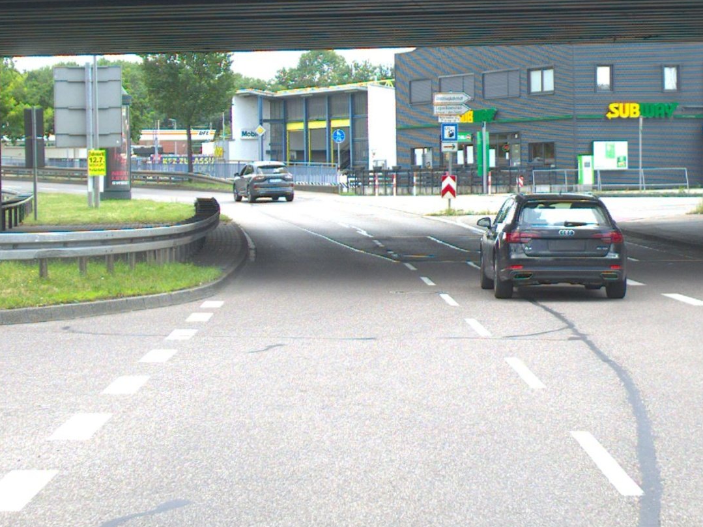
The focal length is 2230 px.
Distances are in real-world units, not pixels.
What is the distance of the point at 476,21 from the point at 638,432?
122 feet

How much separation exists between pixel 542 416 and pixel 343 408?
56.7 inches

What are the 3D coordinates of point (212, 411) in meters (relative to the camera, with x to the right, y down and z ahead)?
(-0.96, 1.03, 15.60)

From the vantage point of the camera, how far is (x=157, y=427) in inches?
573

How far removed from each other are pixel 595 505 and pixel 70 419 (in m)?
5.09

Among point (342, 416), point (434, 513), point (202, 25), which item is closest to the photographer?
point (434, 513)

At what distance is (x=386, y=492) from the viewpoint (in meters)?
11.4

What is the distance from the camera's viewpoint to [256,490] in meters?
11.5

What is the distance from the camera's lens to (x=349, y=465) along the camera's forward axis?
1255 centimetres

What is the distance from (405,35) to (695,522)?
46055 millimetres

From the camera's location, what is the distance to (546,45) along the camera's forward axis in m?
61.8

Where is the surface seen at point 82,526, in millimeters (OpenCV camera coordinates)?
(-1231, 1192, 10253)

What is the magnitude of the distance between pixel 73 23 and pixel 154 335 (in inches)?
1083

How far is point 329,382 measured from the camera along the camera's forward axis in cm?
1796

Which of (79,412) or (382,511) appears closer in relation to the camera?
(382,511)

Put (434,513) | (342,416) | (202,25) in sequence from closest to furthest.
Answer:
(434,513) → (342,416) → (202,25)

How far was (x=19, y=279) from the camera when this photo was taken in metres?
29.0

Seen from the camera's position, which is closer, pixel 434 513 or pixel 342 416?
pixel 434 513

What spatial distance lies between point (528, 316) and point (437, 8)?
70.5 feet

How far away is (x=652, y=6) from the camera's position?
48.1 metres

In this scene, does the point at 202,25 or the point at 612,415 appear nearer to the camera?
the point at 612,415

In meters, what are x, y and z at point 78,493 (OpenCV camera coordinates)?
(-1.39, 1.16, 11.38)

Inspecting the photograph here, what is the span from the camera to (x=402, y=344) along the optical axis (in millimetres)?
22333
